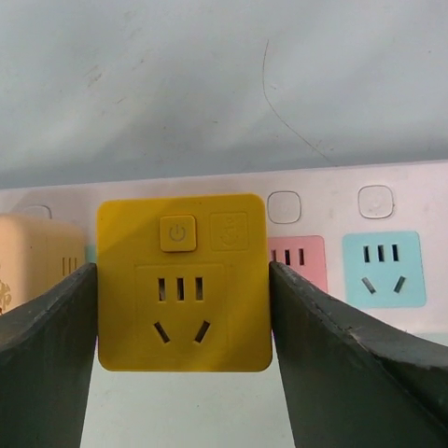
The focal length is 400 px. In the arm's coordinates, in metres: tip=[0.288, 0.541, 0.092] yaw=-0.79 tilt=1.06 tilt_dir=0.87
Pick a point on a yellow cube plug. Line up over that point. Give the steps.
Yellow cube plug: at (184, 307)
Where the gripper would land: (184, 271)
Gap right in the image: about 0.003 m
Gap up in the image: about -0.013 m
Image right, in the arm's axes = (cos(yaw), sin(yaw)) = (cos(-0.79), sin(-0.79)) = (0.704, -0.710)
Image up, in the arm's axes = (-sin(yaw), cos(yaw)) = (0.710, 0.704)
Move = gap right * image right + gap up * image up = 0.003 * (0.704, -0.710) + (-0.013) * (0.710, 0.704) = (-0.007, -0.011) m
New position = tip + move = (0.288, 0.541) + (-0.007, -0.011) = (0.281, 0.530) m
Length of the move = sqrt((-0.007)^2 + (-0.011)^2) = 0.013 m
Lined up before the move (within 0.02 m)? 0.013 < 0.02, so yes
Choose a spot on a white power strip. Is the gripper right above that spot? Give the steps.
White power strip: at (379, 212)
Where the gripper would land: (184, 271)
Gap right in the image: about 0.083 m
Gap up in the image: about 0.029 m
Image right, in the arm's axes = (cos(yaw), sin(yaw)) = (cos(-0.79), sin(-0.79)) = (0.704, -0.710)
Image up, in the arm's axes = (-sin(yaw), cos(yaw)) = (0.710, 0.704)
Move = gap right * image right + gap up * image up = 0.083 * (0.704, -0.710) + 0.029 * (0.710, 0.704) = (0.079, -0.039) m
New position = tip + move = (0.288, 0.541) + (0.079, -0.039) = (0.367, 0.502) m
Length of the move = sqrt(0.079^2 + (-0.039)^2) = 0.088 m
Lined up (within 0.02 m)? 0.088 >= 0.02, so no
